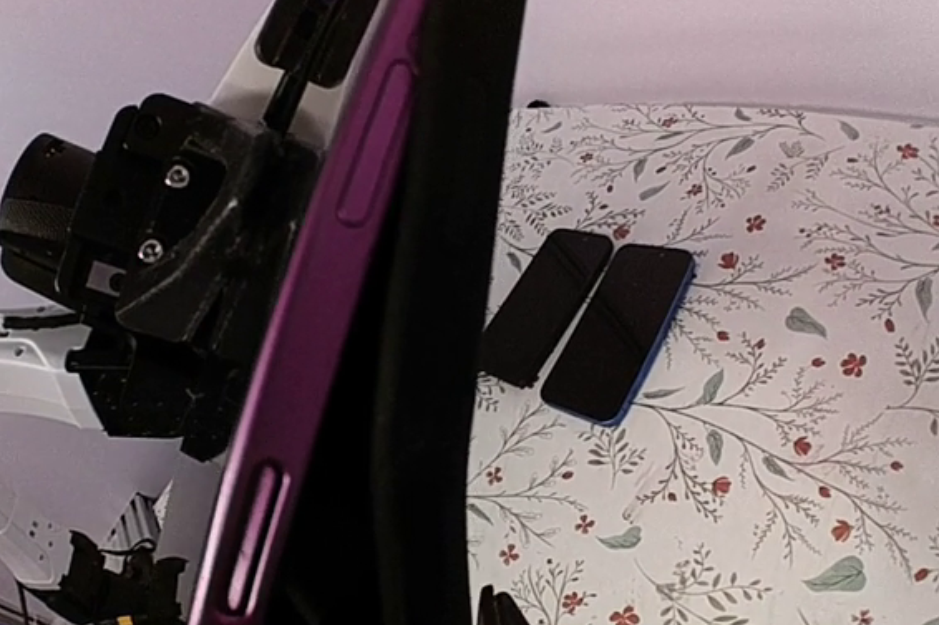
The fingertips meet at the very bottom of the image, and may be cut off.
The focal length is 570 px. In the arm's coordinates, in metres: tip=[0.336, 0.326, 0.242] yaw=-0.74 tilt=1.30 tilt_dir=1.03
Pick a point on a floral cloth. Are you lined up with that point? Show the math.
Floral cloth: at (722, 559)
Where the gripper would land, going straight down: (421, 618)
Offset right in the picture ~ 0.033 m
Offset up in the picture ~ 0.066 m
Picture right, in the arm's axes = (cos(yaw), sin(yaw)) = (cos(-0.74), sin(-0.74)) = (0.738, -0.674)
Picture up, in the arm's axes = (-sin(yaw), cos(yaw)) = (0.674, 0.738)
Move = offset right * picture right + offset up * picture up = 0.033 * (0.738, -0.674) + 0.066 * (0.674, 0.738) = (0.069, 0.026) m
New position = tip + move = (0.336, 0.326) + (0.069, 0.026) = (0.405, 0.352) m
Length of the move = sqrt(0.069**2 + 0.026**2) = 0.074 m
Lined up (within 0.02 m)? 0.074 >= 0.02, so no
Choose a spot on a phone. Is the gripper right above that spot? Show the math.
Phone: at (601, 368)
Where the gripper would land, going straight down: (421, 618)
Offset right in the picture ~ -0.004 m
Offset up in the picture ~ 0.219 m
Picture right, in the arm's axes = (cos(yaw), sin(yaw)) = (cos(-0.74), sin(-0.74)) = (0.738, -0.674)
Picture up, in the arm's axes = (-sin(yaw), cos(yaw)) = (0.674, 0.738)
Move = offset right * picture right + offset up * picture up = -0.004 * (0.738, -0.674) + 0.219 * (0.674, 0.738) = (0.145, 0.164) m
New position = tip + move = (0.336, 0.326) + (0.145, 0.164) = (0.481, 0.490) m
Length of the move = sqrt(0.145**2 + 0.164**2) = 0.219 m
Lined up (within 0.02 m)? 0.219 >= 0.02, so no
